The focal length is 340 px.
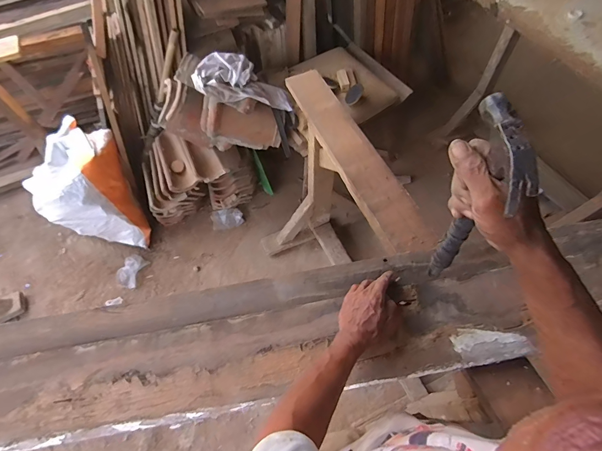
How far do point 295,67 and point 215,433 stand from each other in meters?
1.548

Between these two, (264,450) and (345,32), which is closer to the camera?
(264,450)

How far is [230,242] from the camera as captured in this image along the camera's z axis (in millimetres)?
1681

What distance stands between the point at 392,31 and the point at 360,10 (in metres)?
0.195

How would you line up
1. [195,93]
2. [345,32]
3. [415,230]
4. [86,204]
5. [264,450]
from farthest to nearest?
[345,32] → [86,204] → [195,93] → [415,230] → [264,450]

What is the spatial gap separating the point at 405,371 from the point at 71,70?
85.02 inches

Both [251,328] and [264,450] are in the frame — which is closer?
[264,450]

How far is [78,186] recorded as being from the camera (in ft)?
4.565

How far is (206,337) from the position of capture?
0.663 metres

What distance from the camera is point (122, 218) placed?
1.539 m

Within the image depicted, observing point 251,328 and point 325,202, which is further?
point 325,202

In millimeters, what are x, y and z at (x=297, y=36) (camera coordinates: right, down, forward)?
(-16, -848, 1539)

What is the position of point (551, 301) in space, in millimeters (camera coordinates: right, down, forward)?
(254, 77, 348)

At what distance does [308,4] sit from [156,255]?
1334mm

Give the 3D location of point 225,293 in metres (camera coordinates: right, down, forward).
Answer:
(-0.156, 0.142, 0.713)

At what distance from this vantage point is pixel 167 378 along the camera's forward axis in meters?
0.645

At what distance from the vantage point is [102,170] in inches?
56.99

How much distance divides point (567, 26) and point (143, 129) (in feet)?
5.383

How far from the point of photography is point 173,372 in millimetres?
647

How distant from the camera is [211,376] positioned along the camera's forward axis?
25.26 inches

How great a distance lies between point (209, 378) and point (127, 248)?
1.289m

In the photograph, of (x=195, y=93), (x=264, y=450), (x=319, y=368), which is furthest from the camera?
(x=195, y=93)

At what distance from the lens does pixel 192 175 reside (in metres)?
1.502
